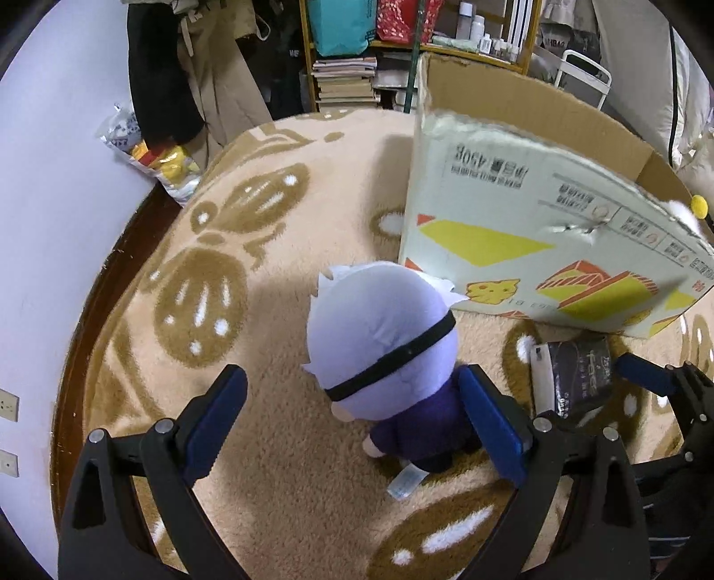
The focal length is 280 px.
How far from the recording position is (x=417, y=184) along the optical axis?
3.47 inches

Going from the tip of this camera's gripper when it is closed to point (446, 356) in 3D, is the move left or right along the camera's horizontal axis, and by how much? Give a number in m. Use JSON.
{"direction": "right", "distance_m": 0.037}

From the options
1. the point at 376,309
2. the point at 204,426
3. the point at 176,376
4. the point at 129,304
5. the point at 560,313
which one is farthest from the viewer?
the point at 129,304

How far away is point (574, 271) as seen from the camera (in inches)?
3.88

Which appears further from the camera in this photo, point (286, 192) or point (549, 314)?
point (286, 192)

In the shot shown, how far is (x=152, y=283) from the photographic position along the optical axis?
0.606ft

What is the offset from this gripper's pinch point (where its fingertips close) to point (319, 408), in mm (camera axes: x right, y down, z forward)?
(-18, 27, 6)

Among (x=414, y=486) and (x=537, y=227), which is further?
(x=414, y=486)

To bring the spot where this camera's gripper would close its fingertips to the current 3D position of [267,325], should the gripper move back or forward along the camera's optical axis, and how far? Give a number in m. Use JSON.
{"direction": "forward", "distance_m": 0.035}

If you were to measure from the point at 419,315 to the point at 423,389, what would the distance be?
29mm

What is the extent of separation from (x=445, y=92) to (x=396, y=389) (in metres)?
0.199

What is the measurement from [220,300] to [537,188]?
192mm

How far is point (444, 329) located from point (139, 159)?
91.7 centimetres

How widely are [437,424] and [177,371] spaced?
0.538 feet

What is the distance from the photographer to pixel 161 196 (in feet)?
2.732

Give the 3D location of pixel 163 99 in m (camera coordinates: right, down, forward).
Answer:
(-0.498, -0.500, 0.455)

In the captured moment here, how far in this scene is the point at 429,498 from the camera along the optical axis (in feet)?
0.354

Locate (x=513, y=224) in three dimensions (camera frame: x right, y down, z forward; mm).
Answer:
(60, -25, 88)

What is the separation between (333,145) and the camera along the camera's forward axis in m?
0.256

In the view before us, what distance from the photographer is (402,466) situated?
0.117 m

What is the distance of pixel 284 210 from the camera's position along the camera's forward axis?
0.212 m

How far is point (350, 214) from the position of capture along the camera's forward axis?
203 millimetres

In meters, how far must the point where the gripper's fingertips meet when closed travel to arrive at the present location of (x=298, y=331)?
0.045

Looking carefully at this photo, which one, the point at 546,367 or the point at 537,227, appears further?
the point at 546,367

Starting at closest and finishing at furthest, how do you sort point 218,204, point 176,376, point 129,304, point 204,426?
point 204,426 → point 176,376 → point 129,304 → point 218,204

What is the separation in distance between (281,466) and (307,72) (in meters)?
0.927

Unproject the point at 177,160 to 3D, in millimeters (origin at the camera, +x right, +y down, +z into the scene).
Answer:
(-543, -402, 652)
